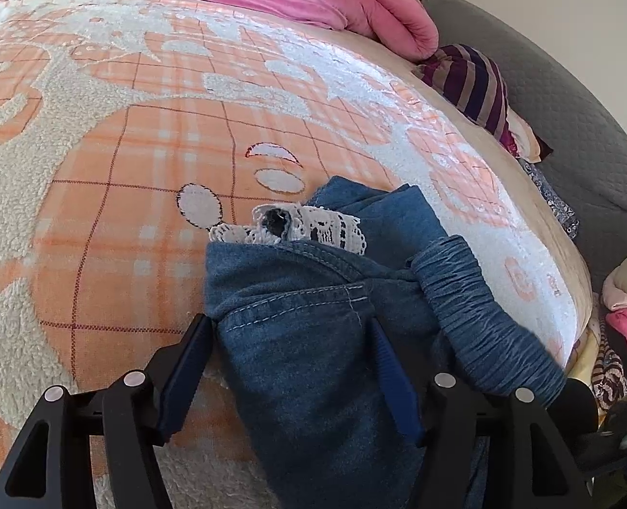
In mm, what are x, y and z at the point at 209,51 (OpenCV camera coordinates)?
(-114, -233, 264)

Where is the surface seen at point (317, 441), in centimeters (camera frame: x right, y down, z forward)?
(0.2, 6.5, 8.7)

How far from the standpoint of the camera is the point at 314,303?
0.349 ft

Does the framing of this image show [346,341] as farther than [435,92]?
No

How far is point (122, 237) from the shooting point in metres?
0.118

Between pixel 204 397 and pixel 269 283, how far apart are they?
0.174ft

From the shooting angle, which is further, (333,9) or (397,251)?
(333,9)

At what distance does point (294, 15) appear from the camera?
59.6 cm

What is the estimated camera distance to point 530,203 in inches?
24.85

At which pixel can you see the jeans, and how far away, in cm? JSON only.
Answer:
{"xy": [317, 363], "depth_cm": 9.8}

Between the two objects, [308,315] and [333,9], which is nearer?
[308,315]

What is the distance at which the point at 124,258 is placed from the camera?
0.374ft

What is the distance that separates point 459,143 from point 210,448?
1.799 ft

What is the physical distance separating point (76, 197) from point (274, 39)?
1.382ft

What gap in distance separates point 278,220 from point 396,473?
115 mm

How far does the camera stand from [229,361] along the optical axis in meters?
0.099

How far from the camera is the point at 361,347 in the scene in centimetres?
10.8

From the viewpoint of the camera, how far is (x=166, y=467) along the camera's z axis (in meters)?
0.077
